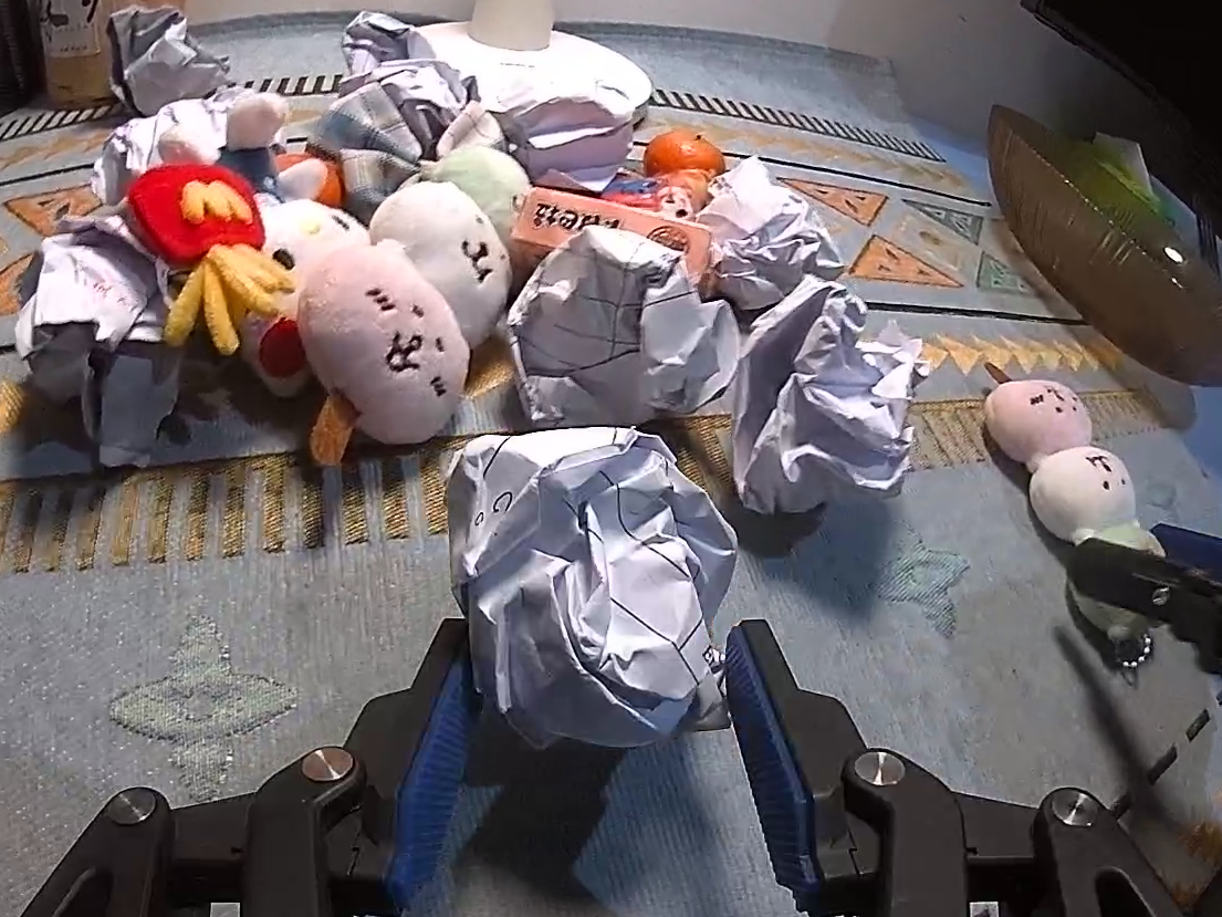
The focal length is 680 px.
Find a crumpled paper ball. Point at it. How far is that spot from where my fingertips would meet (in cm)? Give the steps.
Where the fingertips would meet: at (598, 639), depth ~ 13.1 cm
Crumpled paper ball: at (588, 581), depth ~ 10.5 cm
Ahead = object depth - fingertip depth = 10.5 - 13.1 = -2.6 cm
Right of the fingertips ~ -0.1 cm
Down from the fingertips ~ -1.6 cm
Distance = sqrt(ahead**2 + right**2 + down**2) = sqrt((-2.6)**2 + (-0.1)**2 + (-1.6)**2) = 3.1 cm
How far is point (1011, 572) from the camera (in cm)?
20.5
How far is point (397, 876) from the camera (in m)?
0.063
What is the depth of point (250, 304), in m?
0.141
